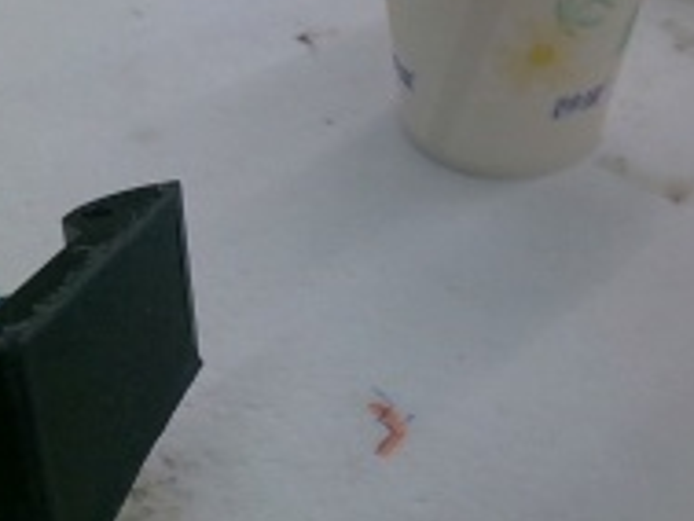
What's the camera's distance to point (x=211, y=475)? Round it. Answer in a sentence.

The z-distance from the camera to point (x=211, y=475) is 14 cm.

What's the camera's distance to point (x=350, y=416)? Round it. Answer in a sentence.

The z-distance from the camera to point (x=350, y=416) is 15 cm.

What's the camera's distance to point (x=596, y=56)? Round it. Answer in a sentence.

The z-distance from the camera to point (x=596, y=56) is 17 cm.

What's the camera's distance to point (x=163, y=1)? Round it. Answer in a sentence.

The z-distance from the camera to point (x=163, y=1) is 26 cm.

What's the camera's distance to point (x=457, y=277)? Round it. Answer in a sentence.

The z-distance from the camera to point (x=457, y=277) is 17 cm.

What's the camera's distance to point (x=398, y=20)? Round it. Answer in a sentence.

The z-distance from the camera to point (x=398, y=20) is 18 cm.

